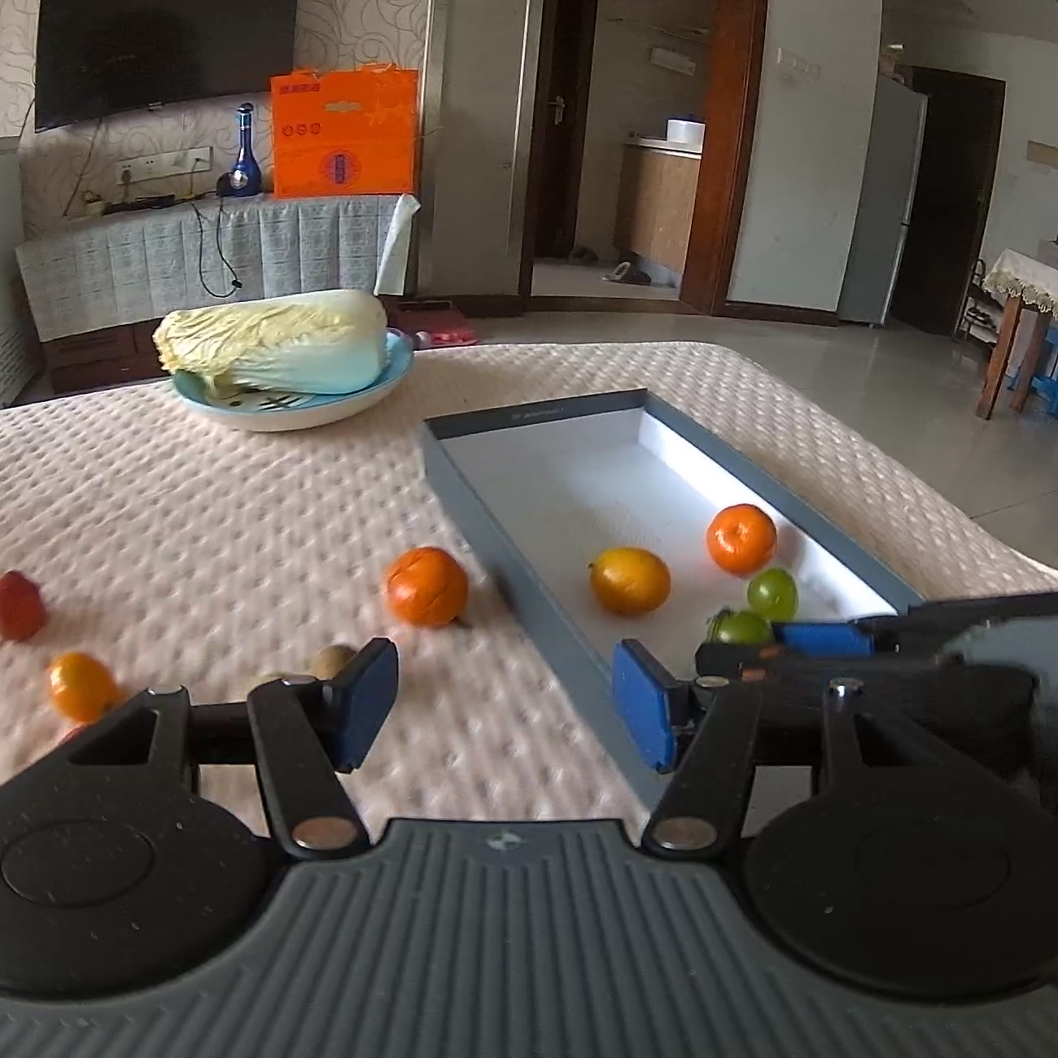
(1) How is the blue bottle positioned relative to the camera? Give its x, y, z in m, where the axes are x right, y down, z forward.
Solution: -0.829, -1.040, 1.590
